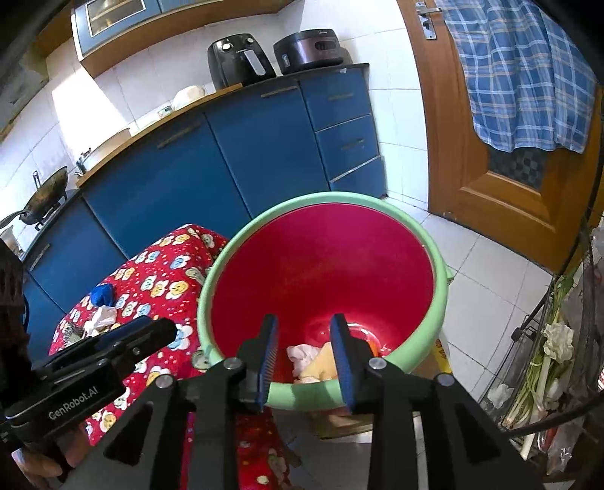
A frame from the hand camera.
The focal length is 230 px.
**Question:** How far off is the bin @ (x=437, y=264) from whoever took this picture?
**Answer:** Around 17.0 cm

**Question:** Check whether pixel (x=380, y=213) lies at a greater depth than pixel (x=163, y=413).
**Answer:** Yes

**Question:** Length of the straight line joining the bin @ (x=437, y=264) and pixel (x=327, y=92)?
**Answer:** Around 91.4 cm

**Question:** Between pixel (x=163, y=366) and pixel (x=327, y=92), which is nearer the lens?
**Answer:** Pixel (x=163, y=366)

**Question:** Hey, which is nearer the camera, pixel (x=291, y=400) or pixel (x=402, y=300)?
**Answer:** Pixel (x=291, y=400)

